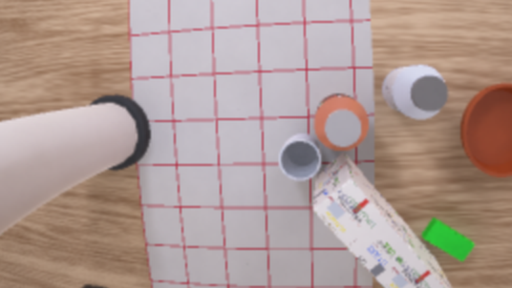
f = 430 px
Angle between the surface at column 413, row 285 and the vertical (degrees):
90
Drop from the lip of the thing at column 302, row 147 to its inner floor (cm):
5.1
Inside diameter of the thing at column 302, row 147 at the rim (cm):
3.7
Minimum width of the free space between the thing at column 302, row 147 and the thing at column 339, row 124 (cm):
0.9
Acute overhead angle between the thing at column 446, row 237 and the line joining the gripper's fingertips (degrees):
31
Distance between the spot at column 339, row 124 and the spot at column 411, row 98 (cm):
6.6
